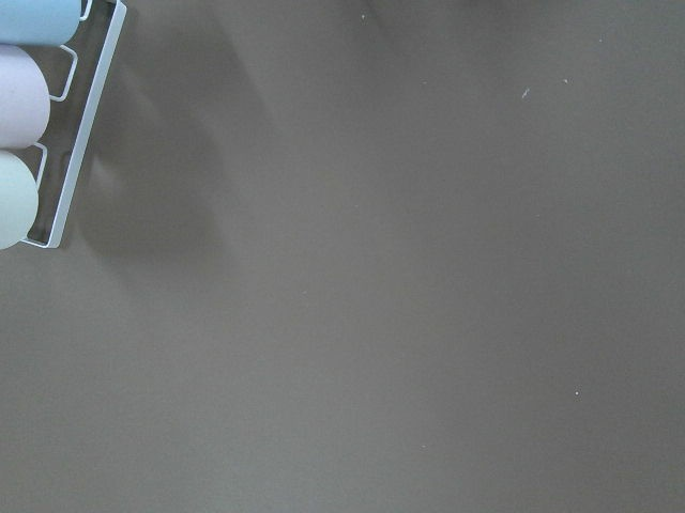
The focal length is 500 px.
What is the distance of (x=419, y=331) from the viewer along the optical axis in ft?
1.407

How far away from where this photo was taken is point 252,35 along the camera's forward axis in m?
0.429

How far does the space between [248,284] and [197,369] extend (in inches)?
3.45

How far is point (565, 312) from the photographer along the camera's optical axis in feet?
1.393

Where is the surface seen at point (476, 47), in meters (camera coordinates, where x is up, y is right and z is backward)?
(0.178, 0.112, -0.417)

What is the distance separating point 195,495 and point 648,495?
1.287 feet

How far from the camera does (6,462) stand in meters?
0.450

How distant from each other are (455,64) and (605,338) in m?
0.265

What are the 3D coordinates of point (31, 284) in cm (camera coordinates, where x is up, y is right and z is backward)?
(-2.3, -27.9, -44.4)

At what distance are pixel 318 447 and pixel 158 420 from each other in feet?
0.470

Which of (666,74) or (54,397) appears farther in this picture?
(54,397)

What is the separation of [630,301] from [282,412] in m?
0.314

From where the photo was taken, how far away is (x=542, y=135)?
417 millimetres

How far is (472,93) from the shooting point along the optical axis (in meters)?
0.418

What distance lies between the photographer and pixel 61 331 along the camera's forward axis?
1.454ft

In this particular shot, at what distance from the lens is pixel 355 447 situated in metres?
0.433

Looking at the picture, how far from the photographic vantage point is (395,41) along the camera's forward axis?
42.0 centimetres

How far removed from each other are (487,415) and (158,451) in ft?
0.951

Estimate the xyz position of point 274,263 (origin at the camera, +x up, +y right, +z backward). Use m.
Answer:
(-0.003, -0.060, -0.433)

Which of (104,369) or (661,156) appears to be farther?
(104,369)
